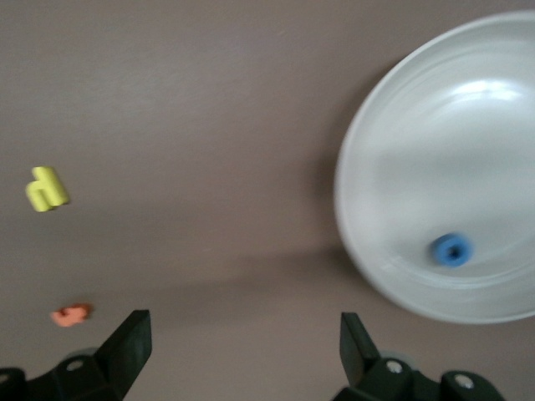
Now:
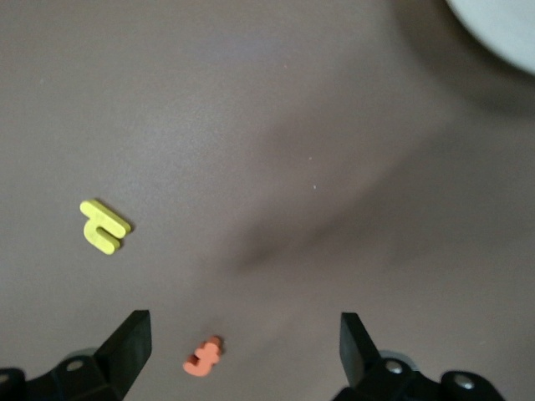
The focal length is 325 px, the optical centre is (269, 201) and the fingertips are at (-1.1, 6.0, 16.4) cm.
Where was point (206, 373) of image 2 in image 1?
[68, 326]
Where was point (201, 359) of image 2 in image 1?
[69, 315]
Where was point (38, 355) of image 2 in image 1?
out of view
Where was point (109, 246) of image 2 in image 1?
[40, 207]
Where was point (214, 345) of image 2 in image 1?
[84, 310]
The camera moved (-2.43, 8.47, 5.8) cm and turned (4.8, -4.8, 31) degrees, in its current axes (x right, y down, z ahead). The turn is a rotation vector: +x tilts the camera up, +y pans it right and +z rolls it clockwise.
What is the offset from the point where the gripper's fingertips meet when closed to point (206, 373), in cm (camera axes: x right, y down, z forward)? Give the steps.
In image 1: (68, 326)
Lens distortion: small
Without the rotation = (68, 326) rotated by (-4.8, 4.8, -31) degrees = (193, 433)
Parallax in y = 433 - 373 = 60 px
Pixels from centre = 433 - 201 = 232 px
Depth = (focal length * move down - pixels from centre * move ahead) / parallax = (325 * 8.47 - 232 * 5.8) / 60 = (2752.75 - 1345.6) / 60 = 1407.15 / 60 = 23.5 cm
Right of the camera ≈ -4.5 cm
Down from the camera ≈ 12.6 cm
From the fingertips = (right, down, depth) - fingertips = (-4.5, 12.6, 23.5) - (-1.1, 6.0, 16.4) = (-3.4, 6.6, 7.1) cm
Is that point where the fingertips would close? no
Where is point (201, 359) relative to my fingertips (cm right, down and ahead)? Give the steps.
In image 1: (69, 315)
Lens distortion: small
Without the rotation = (69, 315) rotated by (-4.8, 4.8, -31) degrees = (189, 422)
Parallax in y = 422 - 359 = 63 px
Pixels from centre = 422 - 201 = 221 px
Depth = (focal length * move down - pixels from centre * move ahead) / parallax = (325 * 8.47 - 221 * 5.8) / 63 = (2752.75 - 1281.8) / 63 = 1470.95 / 63 = 23.3 cm
Right of the camera = (x - centre x) * depth / focal length = (201 - 269) * 23.3 / 325 = -4.9 cm
Down from the camera = (y - centre y) * depth / focal length = (359 - 201) * 23.3 / 325 = 11.3 cm
From the fingertips = (right, down, depth) - fingertips = (-4.9, 11.3, 23.3) - (-1.1, 6.0, 16.4) = (-3.8, 5.3, 6.9) cm
Is that point where the fingertips would close? no
